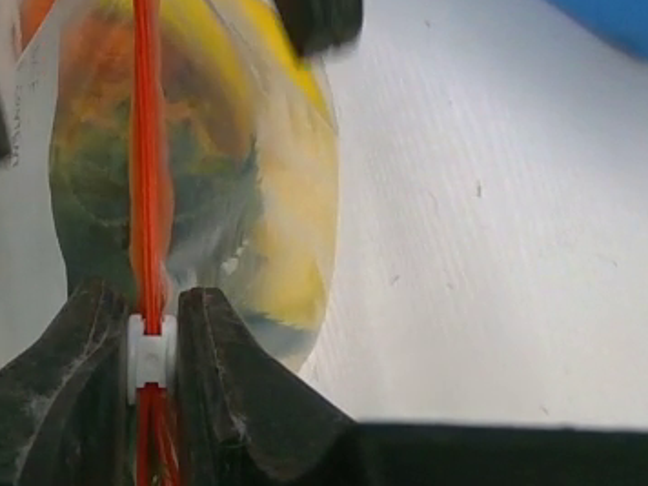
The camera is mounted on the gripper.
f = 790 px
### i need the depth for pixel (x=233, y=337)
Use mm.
approx. 111 millimeters

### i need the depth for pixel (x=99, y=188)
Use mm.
approx. 154 millimeters

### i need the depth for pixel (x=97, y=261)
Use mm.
approx. 154 millimeters

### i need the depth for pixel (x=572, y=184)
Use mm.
approx. 423 millimeters

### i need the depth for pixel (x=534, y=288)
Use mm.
approx. 411 millimeters

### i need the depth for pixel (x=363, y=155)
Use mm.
approx. 403 millimeters

